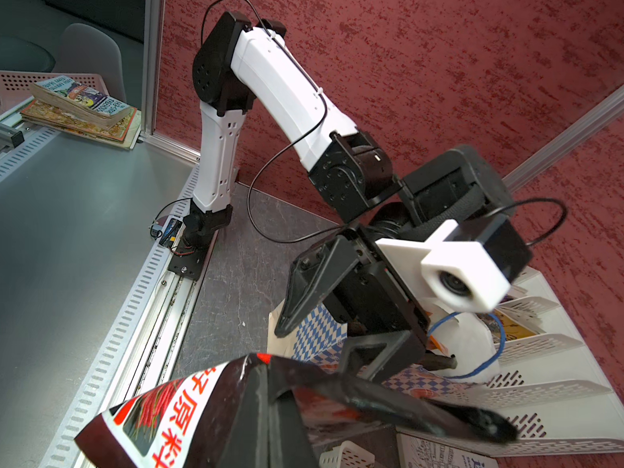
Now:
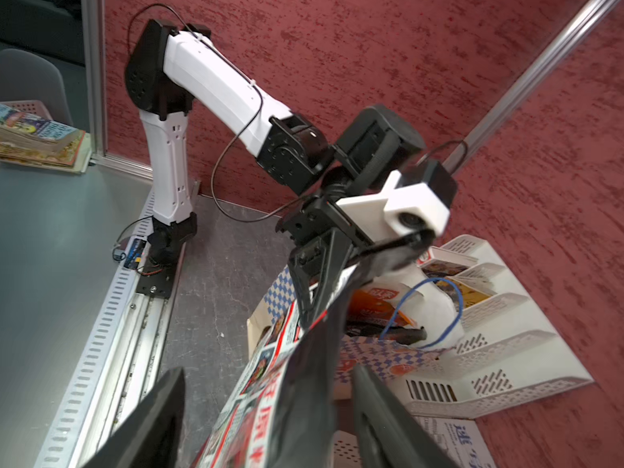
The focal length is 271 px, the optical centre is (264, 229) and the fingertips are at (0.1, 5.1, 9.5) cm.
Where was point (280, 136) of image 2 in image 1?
[339, 155]
